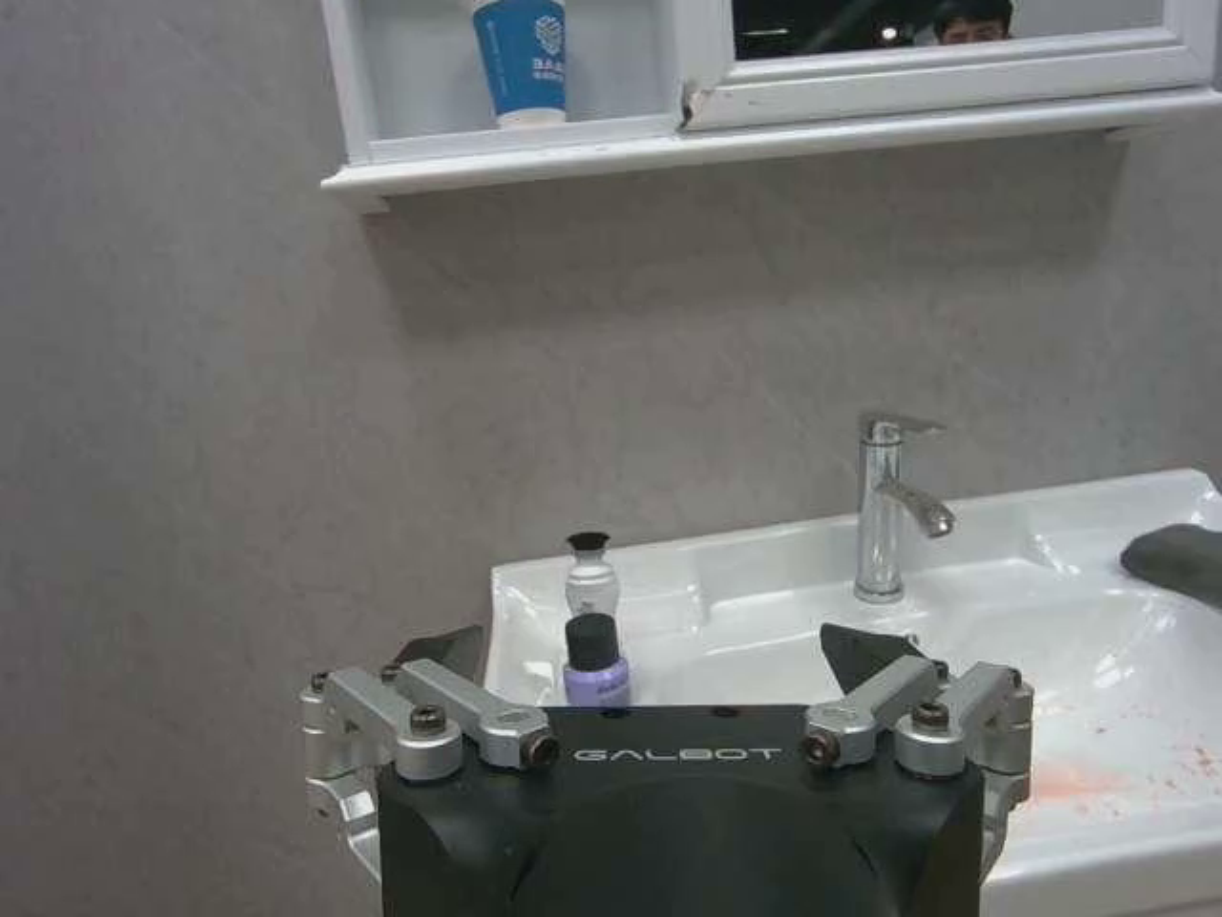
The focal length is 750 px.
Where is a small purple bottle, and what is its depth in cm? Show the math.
Pixel: (596, 673)
Endpoints: (568, 661), (625, 661)
Span in pixels = 625 - 568 = 57 px
Real span: about 3.9 cm
Distance = focal length * real span / span in pixels = 750 * 3.9 / 57 = 51.3 cm
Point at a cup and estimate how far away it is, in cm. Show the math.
Pixel: (520, 33)
Endpoints: (483, 64), (563, 62)
Span in pixels = sqrt((563 - 483)^2 + (64 - 62)^2) = 80 px
Real span: about 6.8 cm
Distance = focal length * real span / span in pixels = 750 * 6.8 / 80 = 63.8 cm
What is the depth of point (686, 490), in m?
0.811
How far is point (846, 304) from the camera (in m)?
0.787
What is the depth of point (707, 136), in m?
0.628
